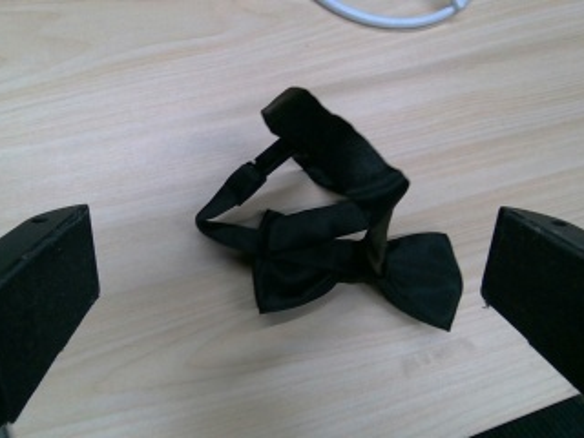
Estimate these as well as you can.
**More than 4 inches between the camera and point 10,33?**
yes

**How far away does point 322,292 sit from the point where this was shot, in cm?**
18.0 centimetres, roughly.

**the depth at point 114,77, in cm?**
19.8 centimetres.

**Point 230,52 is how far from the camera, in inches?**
That's 8.4 inches.

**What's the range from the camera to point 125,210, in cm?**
I'd estimate 18.3 centimetres.

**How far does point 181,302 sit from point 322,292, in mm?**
They're about 64 millimetres apart.

